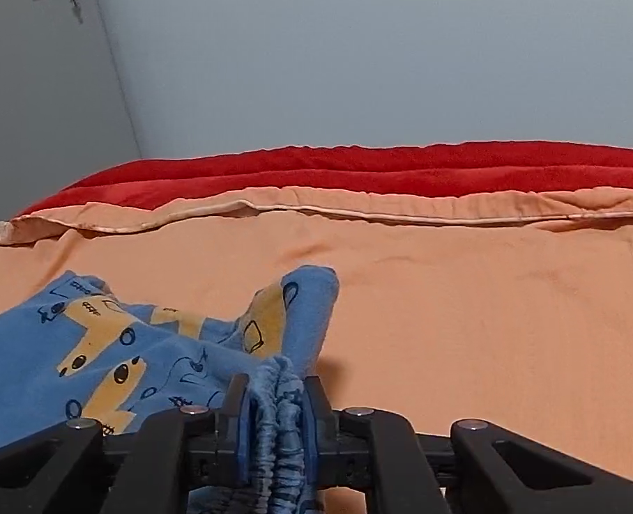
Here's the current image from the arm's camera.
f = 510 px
<question>Which is further into the scene, the spot at x=118, y=307 or the spot at x=456, y=379? Answer in a sentence.</question>
<answer>It would be the spot at x=118, y=307.</answer>
<question>Does the spot at x=453, y=24 appear closer to the camera than the spot at x=333, y=159 in this picture? Answer yes or no.</question>
<answer>No</answer>
<question>Tell me the distance between the spot at x=136, y=379 and the spot at x=453, y=24. Roughly is fine. Tell me briefly.</question>
<answer>About 121 centimeters apart.</answer>
<question>Compared with the spot at x=217, y=193, is the spot at x=423, y=317 closer to the camera? Answer yes or no.</question>
<answer>Yes</answer>
